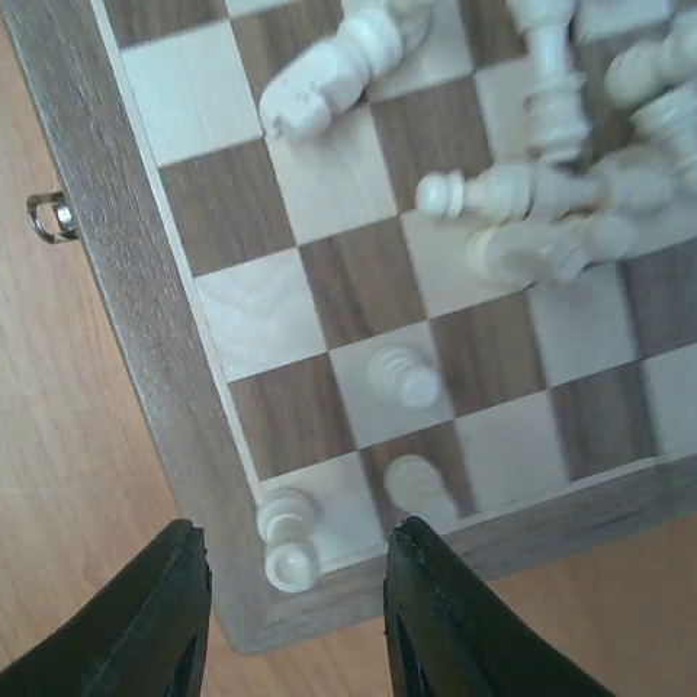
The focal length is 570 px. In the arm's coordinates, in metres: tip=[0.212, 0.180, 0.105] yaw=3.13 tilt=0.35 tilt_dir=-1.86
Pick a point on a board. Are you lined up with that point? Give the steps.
Board: pixel (591, 413)
Where the gripper would land: (275, 437)
Error right in the image ≈ 0.095 m
Error up in the image ≈ 0.007 m
Image right, in the arm's axes = (cos(yaw), sin(yaw)) = (cos(3.13), sin(3.13)) = (-1.000, 0.012)
Image up, in the arm's axes = (-sin(yaw), cos(yaw)) = (-0.012, -1.000)
Move = error right * image right + error up * image up = 0.095 * (-1.000, 0.012) + 0.007 * (-0.012, -1.000) = (-0.095, -0.006) m
Goal = tip + move = (0.212, 0.180) + (-0.095, -0.006) = (0.117, 0.174) m
Length of the move = sqrt((-0.095)^2 + (-0.006)^2) = 0.095 m
Lined up (within 0.02 m)? 0.095 >= 0.02, so no
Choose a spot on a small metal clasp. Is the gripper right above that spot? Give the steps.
Small metal clasp: pixel (66, 233)
Where the gripper would land: (275, 437)
Error right in the image ≈ -0.060 m
Error up in the image ≈ 0.058 m
Image right, in the arm's axes = (cos(yaw), sin(yaw)) = (cos(3.13), sin(3.13)) = (-1.000, 0.012)
Image up, in the arm's axes = (-sin(yaw), cos(yaw)) = (-0.012, -1.000)
Move = error right * image right + error up * image up = -0.060 * (-1.000, 0.012) + 0.058 * (-0.012, -1.000) = (0.059, -0.059) m
Goal = tip + move = (0.212, 0.180) + (0.059, -0.059) = (0.271, 0.121) m
Length of the move = sqrt(0.059^2 + (-0.059)^2) = 0.083 m
Lined up (within 0.02 m)? 0.083 >= 0.02, so no
